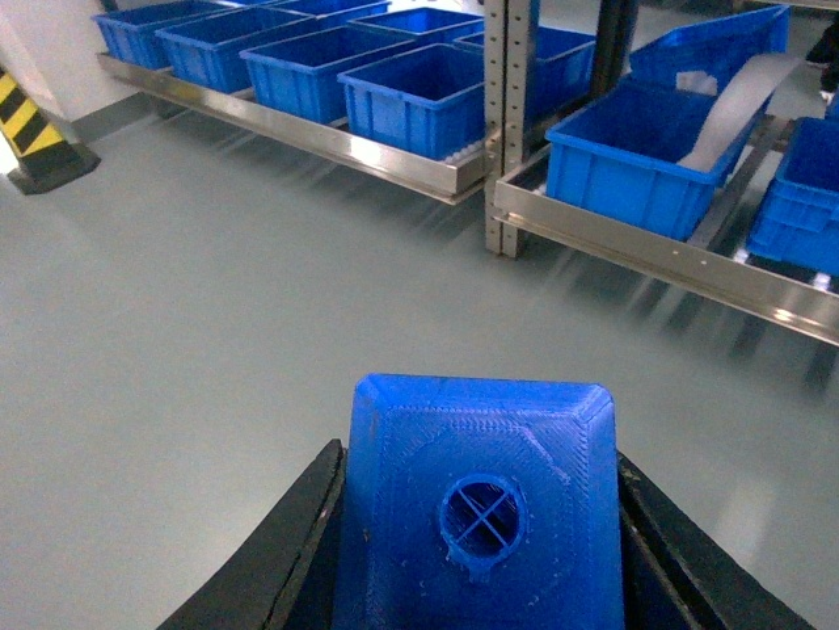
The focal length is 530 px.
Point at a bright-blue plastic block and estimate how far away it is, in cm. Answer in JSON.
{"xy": [479, 521], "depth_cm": 7.7}
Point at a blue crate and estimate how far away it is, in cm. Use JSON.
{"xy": [205, 46], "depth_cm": 179.5}
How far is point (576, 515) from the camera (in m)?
0.077
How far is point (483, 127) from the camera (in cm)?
152.5
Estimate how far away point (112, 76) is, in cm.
233.0
